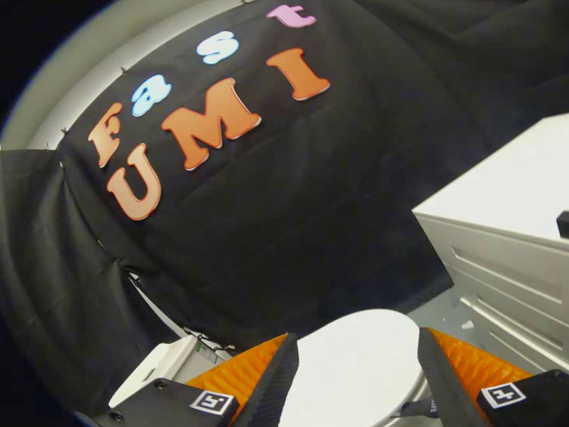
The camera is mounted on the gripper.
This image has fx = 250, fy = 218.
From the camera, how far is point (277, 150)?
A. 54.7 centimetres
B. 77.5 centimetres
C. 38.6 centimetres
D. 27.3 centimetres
B
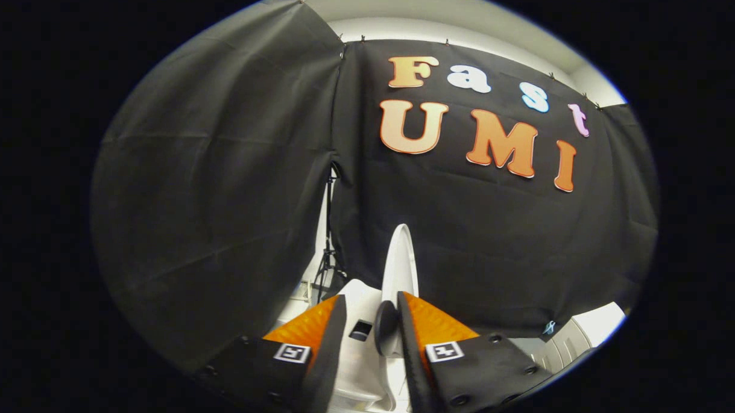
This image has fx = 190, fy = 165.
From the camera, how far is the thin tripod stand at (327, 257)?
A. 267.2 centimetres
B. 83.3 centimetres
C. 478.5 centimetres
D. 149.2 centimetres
D
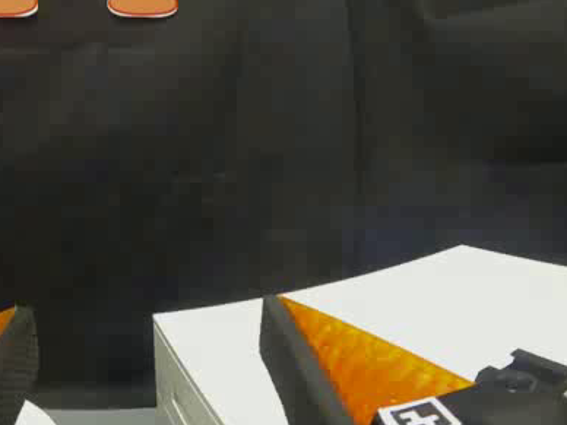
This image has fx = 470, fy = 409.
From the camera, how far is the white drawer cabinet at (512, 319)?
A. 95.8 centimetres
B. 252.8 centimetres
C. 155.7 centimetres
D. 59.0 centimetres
D
